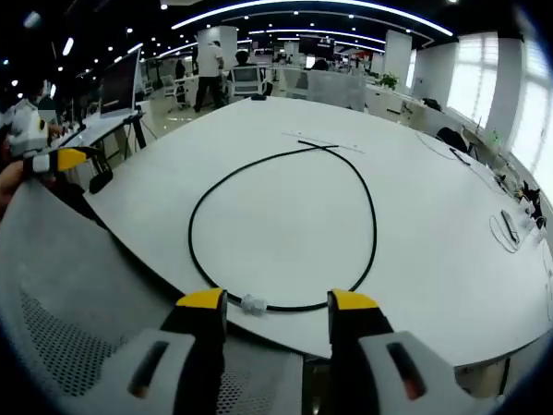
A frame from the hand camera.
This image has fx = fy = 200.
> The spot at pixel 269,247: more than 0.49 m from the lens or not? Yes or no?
No
